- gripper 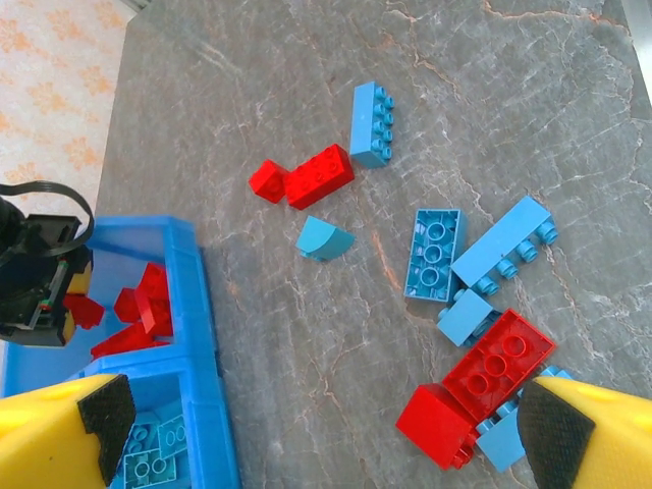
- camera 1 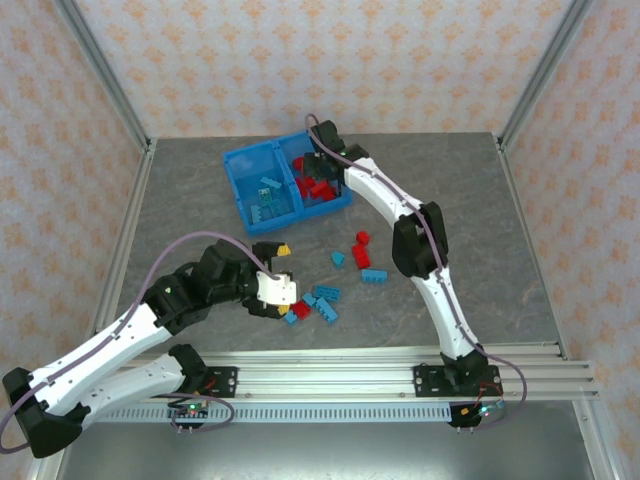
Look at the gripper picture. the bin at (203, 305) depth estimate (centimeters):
39.8
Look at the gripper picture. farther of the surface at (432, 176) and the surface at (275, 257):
surface at (275, 257)
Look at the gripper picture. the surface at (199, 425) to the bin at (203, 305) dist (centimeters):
11.4
